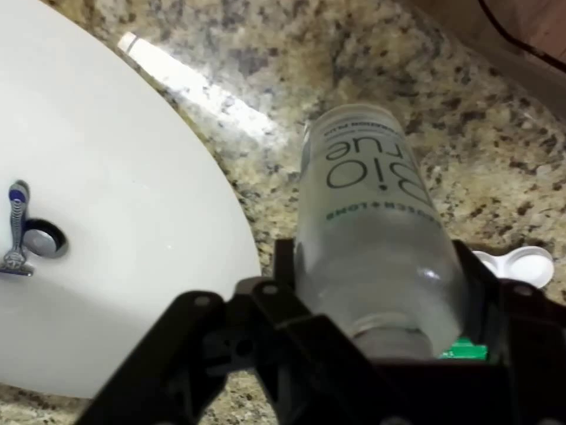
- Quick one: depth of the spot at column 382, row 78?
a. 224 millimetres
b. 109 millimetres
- a
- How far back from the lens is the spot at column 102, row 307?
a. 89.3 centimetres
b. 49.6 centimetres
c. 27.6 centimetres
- b
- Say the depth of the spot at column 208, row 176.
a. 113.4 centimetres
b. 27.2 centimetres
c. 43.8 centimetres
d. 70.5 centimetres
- b
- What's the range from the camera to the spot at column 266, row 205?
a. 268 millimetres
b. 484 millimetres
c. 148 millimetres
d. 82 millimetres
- a
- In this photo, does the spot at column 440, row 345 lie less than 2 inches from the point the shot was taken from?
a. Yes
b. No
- b
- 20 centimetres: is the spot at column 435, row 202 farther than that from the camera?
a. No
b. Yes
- b
